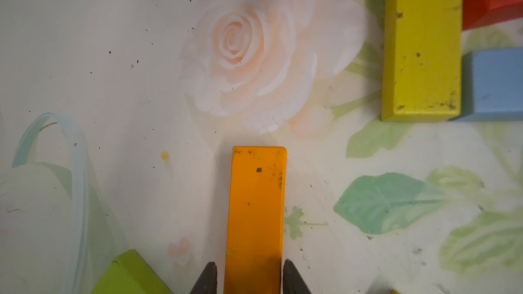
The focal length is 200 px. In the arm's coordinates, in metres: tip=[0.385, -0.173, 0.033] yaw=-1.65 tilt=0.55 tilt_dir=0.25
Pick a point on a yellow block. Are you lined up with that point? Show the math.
Yellow block: pixel (252, 274)
Where the gripper would land: (252, 270)
Offset right in the image ~ 0.000 m
Offset up in the image ~ -0.002 m
Image right, in the arm's axes = (cos(yaw), sin(yaw)) = (cos(-1.65), sin(-1.65)) = (-0.079, -0.997)
Image up, in the arm's axes = (-sin(yaw), cos(yaw)) = (0.997, -0.079)
Move = offset right * image right + offset up * image up = 0.000 * (-0.079, -0.997) + (-0.002) * (0.997, -0.079) = (-0.002, 0.000) m
Goal = tip + move = (0.385, -0.173) + (-0.002, 0.000) = (0.383, -0.173) m
Length of the move = sqrt((-0.002)**2 + 0.000**2) = 0.002 m
Lined up (within 0.02 m)? 0.002 < 0.02, so yes
